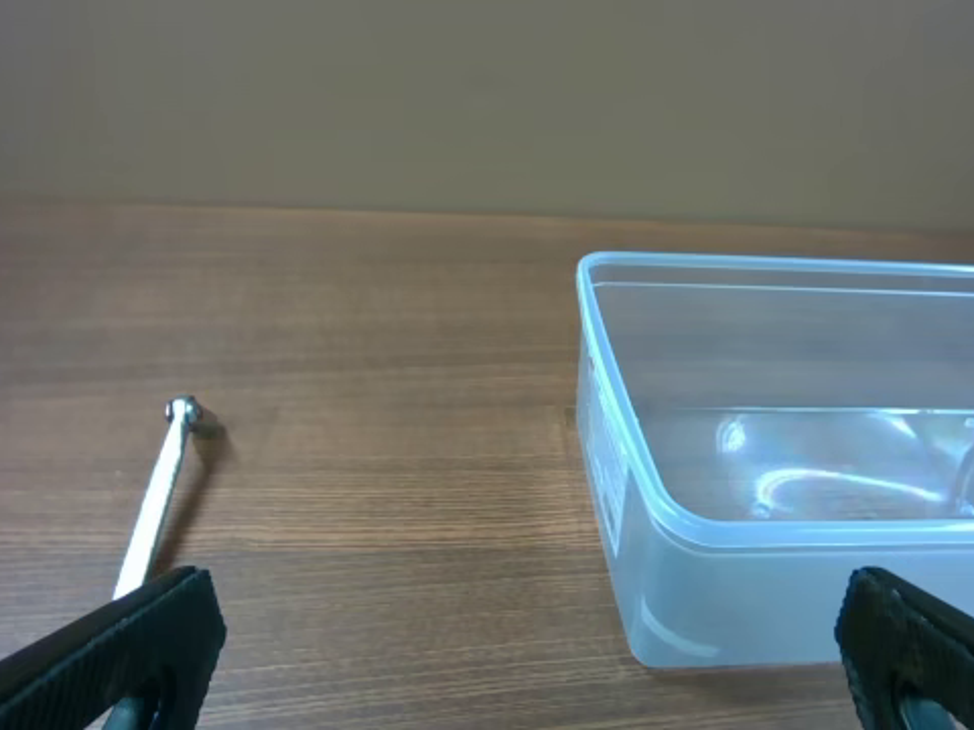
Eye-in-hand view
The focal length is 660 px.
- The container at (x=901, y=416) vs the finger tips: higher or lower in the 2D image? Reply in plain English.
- In the 2D image, the container at (x=901, y=416) appears higher than the finger tips.
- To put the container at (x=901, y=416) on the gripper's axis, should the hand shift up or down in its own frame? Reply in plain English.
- In the tool frame, pointing straight at the container at (x=901, y=416) requires the gripper to move down.
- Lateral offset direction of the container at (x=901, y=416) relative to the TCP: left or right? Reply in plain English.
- To line up with the container at (x=901, y=416), the gripper must shift right.
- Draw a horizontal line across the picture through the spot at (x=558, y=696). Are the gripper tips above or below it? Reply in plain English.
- In the picture, the gripper tips are above the spot at (x=558, y=696).
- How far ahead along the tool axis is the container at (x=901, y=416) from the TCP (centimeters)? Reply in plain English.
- Counting only the direction the gripper points, the container at (x=901, y=416) is ahead of the jaw tips by 27.9 centimeters.
